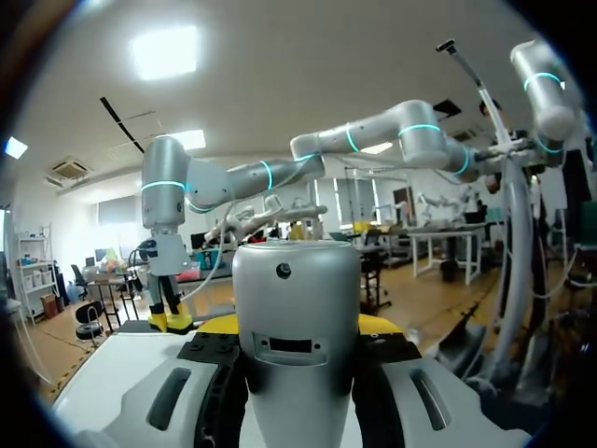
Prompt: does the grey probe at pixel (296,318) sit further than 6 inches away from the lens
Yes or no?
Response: no

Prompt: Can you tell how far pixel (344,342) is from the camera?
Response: It's 2.6 inches away.

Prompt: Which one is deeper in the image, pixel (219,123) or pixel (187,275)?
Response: pixel (219,123)

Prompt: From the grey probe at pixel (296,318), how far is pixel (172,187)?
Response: It's about 14.5 inches.

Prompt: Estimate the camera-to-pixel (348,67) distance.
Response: 60.7 inches from the camera.

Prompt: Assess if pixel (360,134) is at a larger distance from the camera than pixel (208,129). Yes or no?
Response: no

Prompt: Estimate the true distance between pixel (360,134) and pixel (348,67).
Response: Straight line: 72.4 inches.

